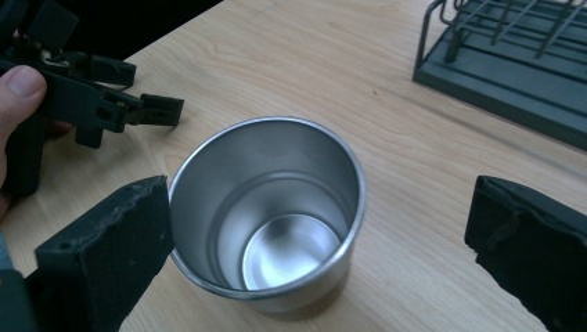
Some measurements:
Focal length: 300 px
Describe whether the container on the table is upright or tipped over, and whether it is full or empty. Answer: Upright and empty.
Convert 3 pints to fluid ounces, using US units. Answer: Three US pints is 48 US fluid ounces.
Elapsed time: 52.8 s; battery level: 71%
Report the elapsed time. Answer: 52.8 s
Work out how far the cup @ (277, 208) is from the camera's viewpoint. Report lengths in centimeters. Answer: 18.6 cm
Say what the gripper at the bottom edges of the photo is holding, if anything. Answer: It isn't gripping anything; its jaws are open.
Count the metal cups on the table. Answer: There is one metal cup.
